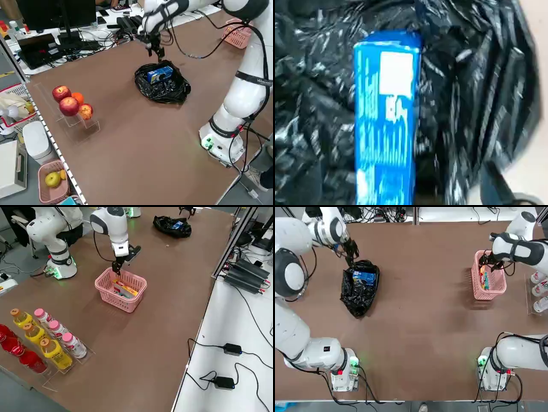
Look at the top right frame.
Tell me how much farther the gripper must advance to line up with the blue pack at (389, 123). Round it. 3 in
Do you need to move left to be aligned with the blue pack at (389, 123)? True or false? true
